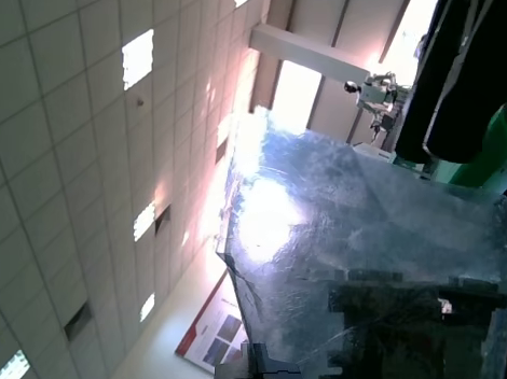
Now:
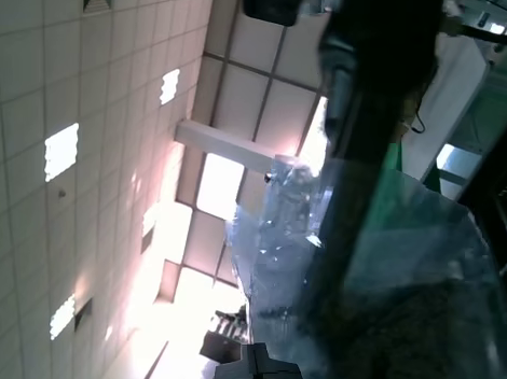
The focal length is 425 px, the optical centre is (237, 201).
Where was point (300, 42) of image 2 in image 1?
out of view
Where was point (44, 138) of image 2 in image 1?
[121, 45]
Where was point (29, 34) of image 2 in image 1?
out of view
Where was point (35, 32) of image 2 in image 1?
out of view
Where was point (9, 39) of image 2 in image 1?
out of view
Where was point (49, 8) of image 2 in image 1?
out of view
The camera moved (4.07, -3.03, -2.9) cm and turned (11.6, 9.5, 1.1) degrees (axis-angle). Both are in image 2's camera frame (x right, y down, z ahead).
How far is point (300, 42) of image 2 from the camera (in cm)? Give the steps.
Match in image 1: out of view, so can't triangulate
Depth by eye ≈ 473.7 cm
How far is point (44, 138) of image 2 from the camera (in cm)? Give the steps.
Match in image 1: (121, 45)
Lens distortion: small
Without the rotation = (121, 45) rotated by (-11.6, -9.5, -1.1) degrees = (47, 134)
Shift in y = 134 − 138 = -4 px, too small to triangulate
Depth by eye ≈ 283.3 cm
